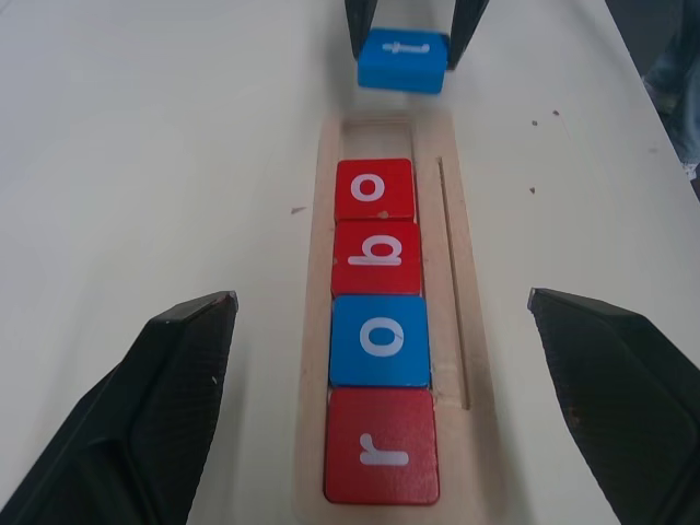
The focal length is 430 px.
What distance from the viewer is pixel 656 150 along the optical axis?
17.2 cm

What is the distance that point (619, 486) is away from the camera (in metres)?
0.071

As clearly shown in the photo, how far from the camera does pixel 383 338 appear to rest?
0.405 ft

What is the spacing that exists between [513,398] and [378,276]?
0.053m

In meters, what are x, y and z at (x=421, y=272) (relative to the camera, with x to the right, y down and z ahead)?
(0.023, 0.003, 0.137)

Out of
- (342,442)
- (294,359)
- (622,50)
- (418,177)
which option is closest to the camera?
(342,442)

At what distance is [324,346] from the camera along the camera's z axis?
12.8cm

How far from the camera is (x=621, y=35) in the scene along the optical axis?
0.232 m

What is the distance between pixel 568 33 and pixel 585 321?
19.6 centimetres

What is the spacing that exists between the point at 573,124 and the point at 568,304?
126mm

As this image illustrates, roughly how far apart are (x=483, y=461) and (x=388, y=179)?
0.313ft

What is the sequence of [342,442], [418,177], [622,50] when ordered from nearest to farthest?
[342,442] < [418,177] < [622,50]

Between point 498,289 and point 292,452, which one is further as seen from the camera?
point 498,289

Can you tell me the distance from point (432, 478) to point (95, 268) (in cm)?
13.6

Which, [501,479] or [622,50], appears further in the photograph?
[622,50]

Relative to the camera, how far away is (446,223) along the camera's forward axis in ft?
0.499

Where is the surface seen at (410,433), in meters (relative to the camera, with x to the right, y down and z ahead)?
(0.015, 0.043, 0.110)

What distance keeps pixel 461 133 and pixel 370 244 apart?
2.90 inches

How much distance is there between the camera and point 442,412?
11.6 centimetres

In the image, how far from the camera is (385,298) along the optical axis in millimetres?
130

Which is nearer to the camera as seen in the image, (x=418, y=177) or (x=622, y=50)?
(x=418, y=177)

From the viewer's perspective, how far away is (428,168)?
0.164 metres

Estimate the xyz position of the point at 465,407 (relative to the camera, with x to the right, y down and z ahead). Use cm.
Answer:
(3.1, 3.9, 11.7)
